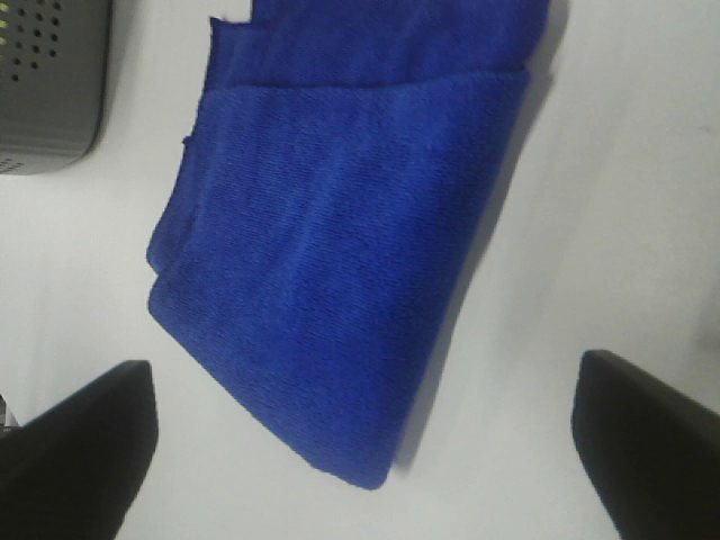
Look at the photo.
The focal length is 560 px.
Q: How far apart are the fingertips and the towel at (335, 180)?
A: 0.10 metres
